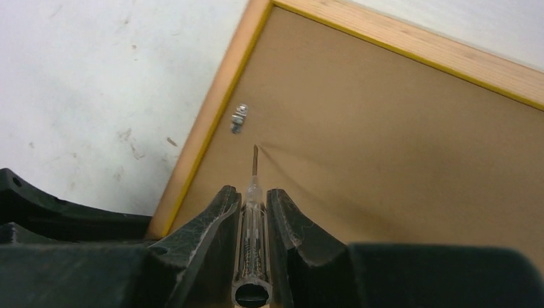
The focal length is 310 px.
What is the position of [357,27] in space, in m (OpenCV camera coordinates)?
(0.054, -0.080, 0.197)

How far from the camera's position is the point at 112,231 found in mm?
225

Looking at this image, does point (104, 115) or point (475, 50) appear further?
point (104, 115)

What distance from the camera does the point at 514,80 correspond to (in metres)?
0.17

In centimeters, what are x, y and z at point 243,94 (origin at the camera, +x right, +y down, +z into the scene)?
(-2.2, -4.5, 23.4)

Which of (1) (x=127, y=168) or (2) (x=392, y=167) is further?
(1) (x=127, y=168)

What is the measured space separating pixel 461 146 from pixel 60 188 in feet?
1.19

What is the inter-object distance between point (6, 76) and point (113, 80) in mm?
171

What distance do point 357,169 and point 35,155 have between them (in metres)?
0.34

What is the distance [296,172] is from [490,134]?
11.8 centimetres

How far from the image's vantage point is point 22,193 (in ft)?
0.59

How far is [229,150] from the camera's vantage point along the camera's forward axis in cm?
23.8

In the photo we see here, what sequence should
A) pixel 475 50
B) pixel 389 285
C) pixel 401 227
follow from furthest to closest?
pixel 401 227 → pixel 475 50 → pixel 389 285

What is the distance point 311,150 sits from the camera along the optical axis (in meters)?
0.22

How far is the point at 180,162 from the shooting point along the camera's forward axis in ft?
0.80

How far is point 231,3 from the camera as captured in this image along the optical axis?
0.802ft

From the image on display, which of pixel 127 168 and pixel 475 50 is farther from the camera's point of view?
pixel 127 168

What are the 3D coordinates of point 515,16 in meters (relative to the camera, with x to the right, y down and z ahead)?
(0.139, -0.079, 0.181)

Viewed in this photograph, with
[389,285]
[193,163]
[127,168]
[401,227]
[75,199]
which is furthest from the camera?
[75,199]

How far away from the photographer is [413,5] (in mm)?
199

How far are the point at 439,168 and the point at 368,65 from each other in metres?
0.08

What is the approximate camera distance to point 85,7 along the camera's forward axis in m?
0.30

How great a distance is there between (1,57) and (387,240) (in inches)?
17.95
